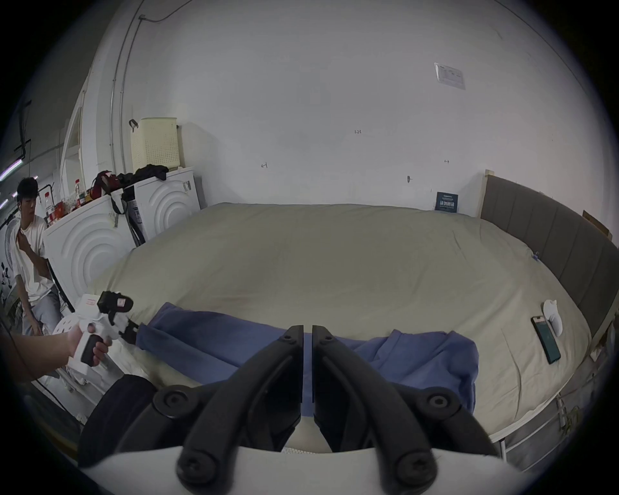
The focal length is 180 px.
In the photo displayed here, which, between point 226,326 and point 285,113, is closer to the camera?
point 226,326

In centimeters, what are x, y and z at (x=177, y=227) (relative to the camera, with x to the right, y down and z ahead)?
(-78.2, -12.4, 89.8)

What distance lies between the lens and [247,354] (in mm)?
257

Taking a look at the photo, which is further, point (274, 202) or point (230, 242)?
point (274, 202)

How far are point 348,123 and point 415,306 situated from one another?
3.546ft

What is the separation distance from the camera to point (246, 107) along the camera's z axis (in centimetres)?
100.0

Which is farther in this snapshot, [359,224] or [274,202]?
[274,202]

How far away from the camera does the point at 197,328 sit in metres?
0.295

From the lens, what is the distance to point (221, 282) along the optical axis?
467 mm

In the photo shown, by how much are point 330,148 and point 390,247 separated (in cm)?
79.5

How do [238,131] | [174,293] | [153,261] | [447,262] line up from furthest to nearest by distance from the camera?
[238,131], [153,261], [447,262], [174,293]

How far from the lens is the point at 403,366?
219 millimetres

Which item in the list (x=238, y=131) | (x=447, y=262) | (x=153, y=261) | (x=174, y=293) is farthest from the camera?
(x=238, y=131)

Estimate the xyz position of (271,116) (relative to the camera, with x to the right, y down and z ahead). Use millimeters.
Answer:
(-259, -886, 1013)

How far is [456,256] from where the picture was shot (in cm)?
50.9

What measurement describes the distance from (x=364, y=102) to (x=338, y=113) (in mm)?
179

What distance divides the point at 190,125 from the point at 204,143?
0.861ft

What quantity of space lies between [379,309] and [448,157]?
117.5 cm

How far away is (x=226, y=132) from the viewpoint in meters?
1.112

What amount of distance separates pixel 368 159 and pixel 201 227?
3.465 ft

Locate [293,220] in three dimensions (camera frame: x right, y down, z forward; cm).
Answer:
(-7.7, -12.9, 86.3)

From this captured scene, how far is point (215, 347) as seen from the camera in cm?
26.4

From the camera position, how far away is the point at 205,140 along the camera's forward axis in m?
1.165
